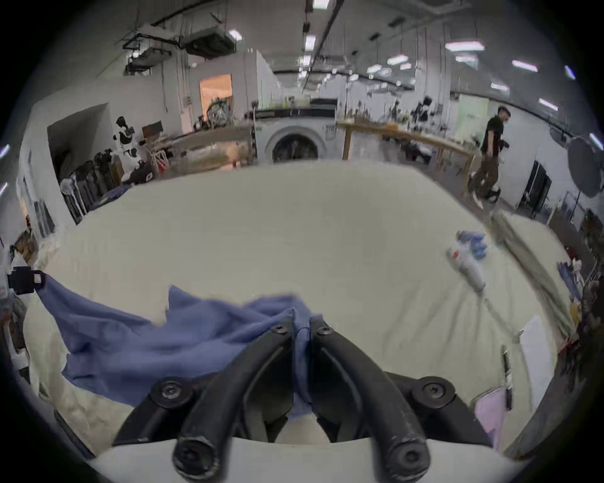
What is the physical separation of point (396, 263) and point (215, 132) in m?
1.519

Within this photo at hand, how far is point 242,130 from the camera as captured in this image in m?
1.227

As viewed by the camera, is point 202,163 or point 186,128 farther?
point 186,128

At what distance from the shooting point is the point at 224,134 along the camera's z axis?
3.954 feet

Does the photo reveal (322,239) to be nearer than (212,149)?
Yes

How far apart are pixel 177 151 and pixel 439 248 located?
1.988 meters

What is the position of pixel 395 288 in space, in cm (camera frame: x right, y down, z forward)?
(16.7, 8.3, 28.5)

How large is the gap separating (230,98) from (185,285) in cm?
660.9

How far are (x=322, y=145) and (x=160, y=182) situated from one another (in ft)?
3.678

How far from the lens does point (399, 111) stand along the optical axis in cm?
445.5

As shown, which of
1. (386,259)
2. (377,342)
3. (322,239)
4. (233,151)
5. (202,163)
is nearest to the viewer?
(377,342)

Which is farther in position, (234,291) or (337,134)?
(337,134)

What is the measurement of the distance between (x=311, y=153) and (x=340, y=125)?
32.0 centimetres

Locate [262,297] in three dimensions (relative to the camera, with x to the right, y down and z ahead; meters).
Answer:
(-0.065, 0.092, 0.280)

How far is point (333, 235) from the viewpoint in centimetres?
39.5

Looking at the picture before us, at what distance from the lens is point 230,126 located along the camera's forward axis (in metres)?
1.161

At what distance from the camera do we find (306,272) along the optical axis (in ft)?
1.053

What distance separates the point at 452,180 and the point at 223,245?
4.143m

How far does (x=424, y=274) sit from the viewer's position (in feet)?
0.993

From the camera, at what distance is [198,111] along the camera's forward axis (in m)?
4.307

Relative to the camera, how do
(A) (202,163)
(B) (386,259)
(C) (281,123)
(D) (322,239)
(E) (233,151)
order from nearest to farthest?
(B) (386,259) < (D) (322,239) < (C) (281,123) < (A) (202,163) < (E) (233,151)

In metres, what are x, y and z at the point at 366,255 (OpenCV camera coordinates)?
(0.130, 0.028, 0.348)

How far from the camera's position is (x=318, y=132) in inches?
45.17
